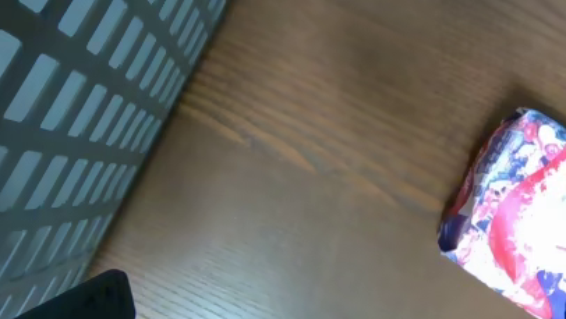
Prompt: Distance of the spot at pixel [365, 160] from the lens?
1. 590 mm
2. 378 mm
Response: 2

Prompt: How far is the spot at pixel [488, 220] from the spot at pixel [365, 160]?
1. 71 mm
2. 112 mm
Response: 2

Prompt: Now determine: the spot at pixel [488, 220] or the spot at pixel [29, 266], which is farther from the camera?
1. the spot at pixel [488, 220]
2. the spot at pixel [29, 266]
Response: 1

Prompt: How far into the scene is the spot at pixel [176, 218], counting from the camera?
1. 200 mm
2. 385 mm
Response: 2

